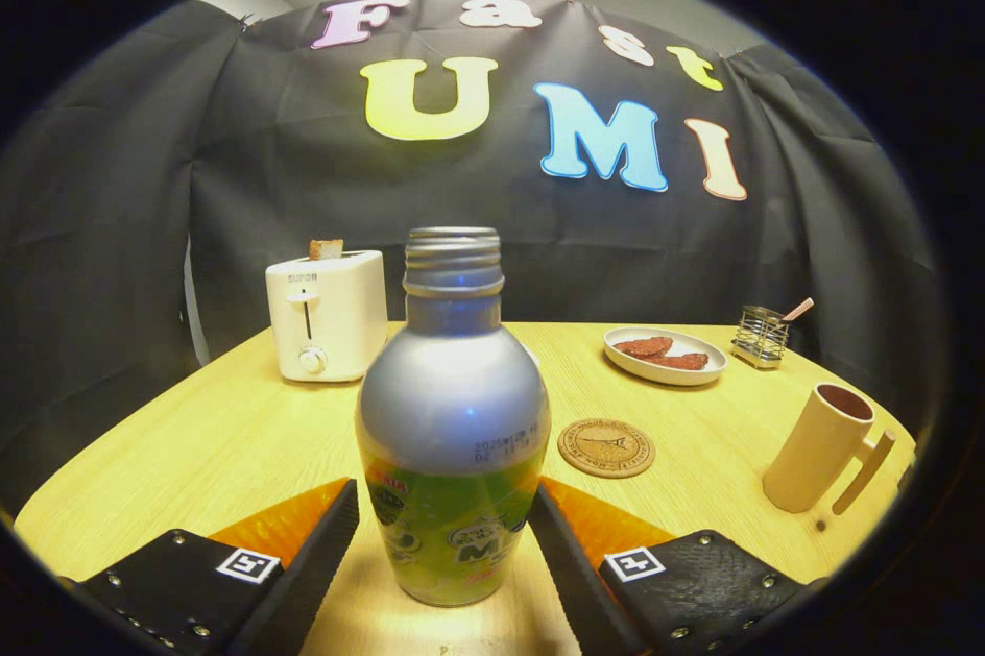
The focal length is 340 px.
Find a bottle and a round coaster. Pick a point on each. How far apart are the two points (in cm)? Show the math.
Bottle: at (451, 405), depth ≈ 8.4 cm
Round coaster: at (604, 446), depth ≈ 24.8 cm
Offset across the image ≈ 14.9 cm
Depth offset = 24.8 - 8.4 = 16.4 cm
Distance = √(offset across the image² + depth offset²) = √(14.9² + 16.4²) = 22.2 cm
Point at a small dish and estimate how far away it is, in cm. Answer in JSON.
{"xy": [688, 344], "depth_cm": 44.2}
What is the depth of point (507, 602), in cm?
12.3
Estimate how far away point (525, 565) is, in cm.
14.6
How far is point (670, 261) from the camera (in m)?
0.642
